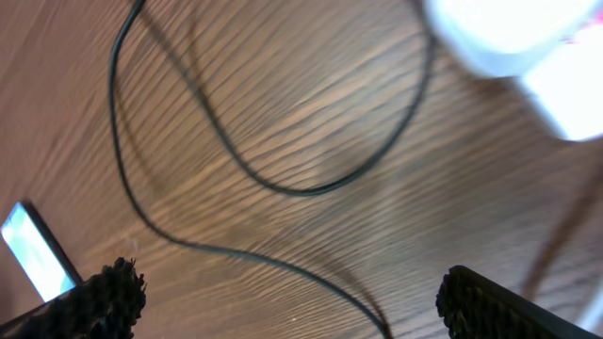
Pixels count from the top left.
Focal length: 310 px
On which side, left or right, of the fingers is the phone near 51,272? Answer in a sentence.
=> The phone near 51,272 lies to the gripper's left.
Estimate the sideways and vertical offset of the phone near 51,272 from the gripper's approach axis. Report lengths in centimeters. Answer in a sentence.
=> Aligning the claw with the phone near 51,272 in the end effector's frame takes 28.8 cm left and 18.5 cm down.
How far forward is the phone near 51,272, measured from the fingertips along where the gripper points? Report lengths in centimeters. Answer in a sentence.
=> The along-axis distance from the fingertips to the phone near 51,272 works out to 19.5 cm.
